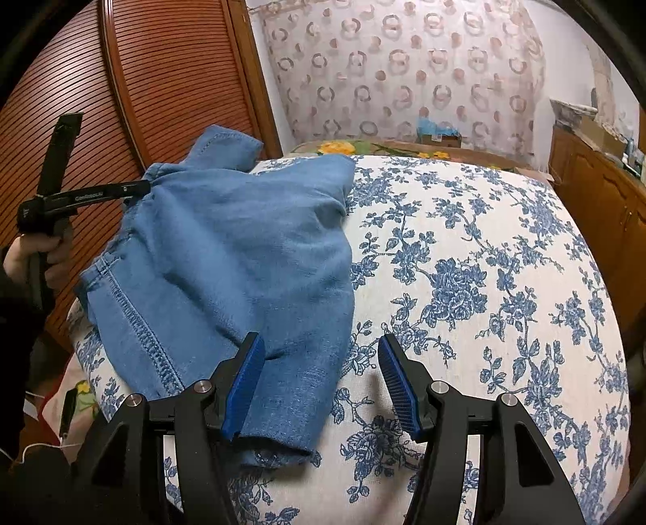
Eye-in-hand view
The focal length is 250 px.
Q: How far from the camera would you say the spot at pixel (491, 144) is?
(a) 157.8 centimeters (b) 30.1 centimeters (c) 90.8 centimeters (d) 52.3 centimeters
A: (a)
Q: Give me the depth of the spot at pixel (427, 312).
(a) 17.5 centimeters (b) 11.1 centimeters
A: (a)
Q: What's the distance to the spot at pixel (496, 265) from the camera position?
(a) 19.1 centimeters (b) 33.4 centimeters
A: (a)
